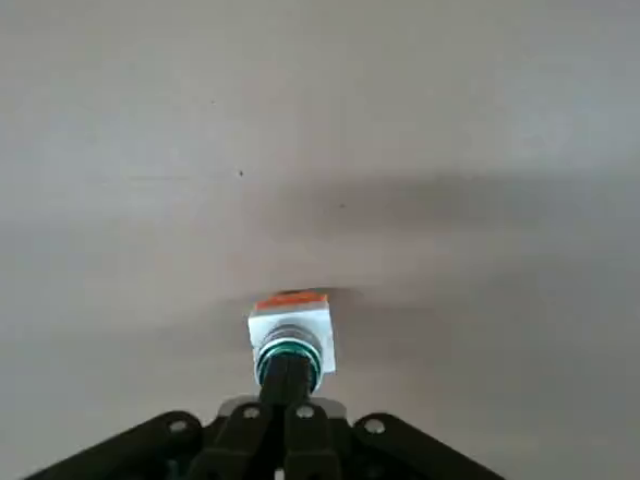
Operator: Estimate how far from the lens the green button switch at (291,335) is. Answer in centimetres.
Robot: 17.2 cm.
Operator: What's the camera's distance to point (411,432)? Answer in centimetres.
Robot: 10.1 cm.
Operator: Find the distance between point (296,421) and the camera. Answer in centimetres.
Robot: 10.4 cm.
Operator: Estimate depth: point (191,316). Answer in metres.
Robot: 0.228 m.
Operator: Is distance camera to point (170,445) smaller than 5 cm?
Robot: No.
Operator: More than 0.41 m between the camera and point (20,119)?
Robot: No.
